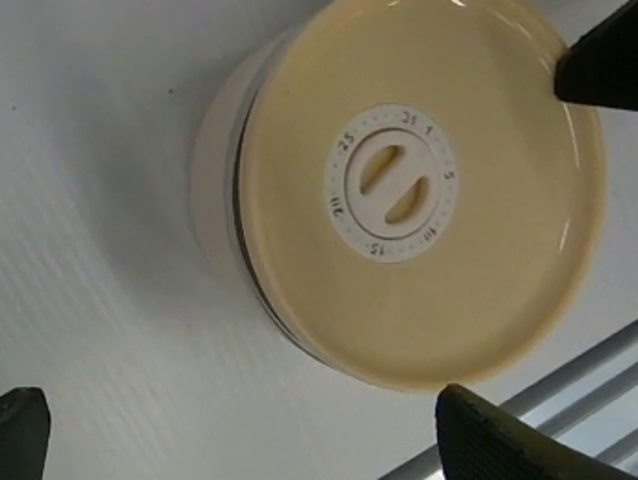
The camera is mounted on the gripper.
Input: Say the depth of the spot at pixel <86, 360>. Use cm.
Output: It's 24.9 centimeters away.
Input: What is the distance between the camera and the spot at pixel <633, 149> in cm?
Output: The depth is 32.8 centimeters.
Input: What's the distance from my viewpoint to the spot at pixel <553, 402> in cm?
Output: Approximately 32.6 centimeters.
Input: Relative to the camera, is the spot at pixel <475, 346> nearer than the spot at pixel <181, 367>? Write 1 for yes and 0 for no.
Output: 1
Input: What distance is the spot at pixel <532, 456> from the camera at in cm?
Output: It's roughly 10.5 centimeters from the lens.
